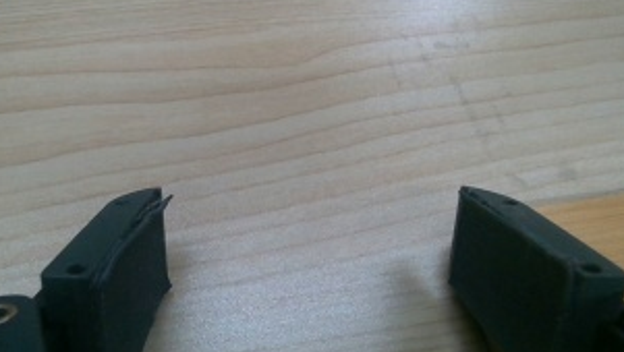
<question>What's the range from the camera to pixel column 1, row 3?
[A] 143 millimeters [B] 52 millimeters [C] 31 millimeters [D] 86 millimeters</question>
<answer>[A]</answer>
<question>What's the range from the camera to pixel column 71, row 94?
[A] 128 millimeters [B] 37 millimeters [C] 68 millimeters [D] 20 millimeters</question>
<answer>[A]</answer>
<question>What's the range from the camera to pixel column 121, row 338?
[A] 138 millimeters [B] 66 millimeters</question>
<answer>[B]</answer>
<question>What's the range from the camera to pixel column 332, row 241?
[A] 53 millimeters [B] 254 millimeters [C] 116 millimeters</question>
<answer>[C]</answer>
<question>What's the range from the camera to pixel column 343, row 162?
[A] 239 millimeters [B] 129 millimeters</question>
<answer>[B]</answer>
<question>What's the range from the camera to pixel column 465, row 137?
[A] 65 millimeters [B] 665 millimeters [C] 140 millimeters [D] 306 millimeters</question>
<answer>[C]</answer>
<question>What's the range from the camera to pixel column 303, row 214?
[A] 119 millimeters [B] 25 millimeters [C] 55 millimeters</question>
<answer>[A]</answer>
